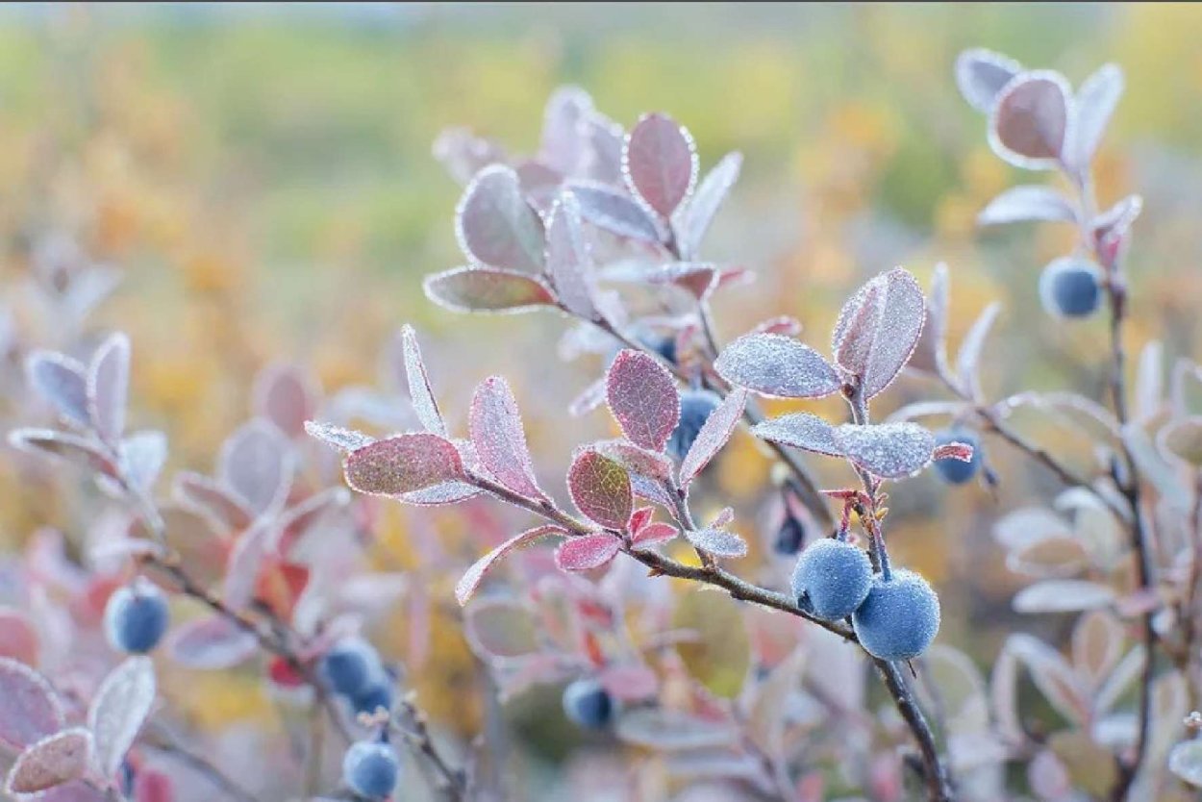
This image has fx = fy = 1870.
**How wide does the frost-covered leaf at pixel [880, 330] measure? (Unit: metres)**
Maybe 0.008 m.

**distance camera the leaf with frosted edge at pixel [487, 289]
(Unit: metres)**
I'd estimate 0.207 m.

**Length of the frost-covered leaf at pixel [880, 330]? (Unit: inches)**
Maybe 0.5 in.

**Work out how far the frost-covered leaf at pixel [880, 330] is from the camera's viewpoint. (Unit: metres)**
0.175 m.

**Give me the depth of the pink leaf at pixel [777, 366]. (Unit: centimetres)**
Close to 17.2 cm.

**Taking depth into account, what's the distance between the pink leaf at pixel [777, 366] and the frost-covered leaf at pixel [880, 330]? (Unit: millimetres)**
I get 11 mm.

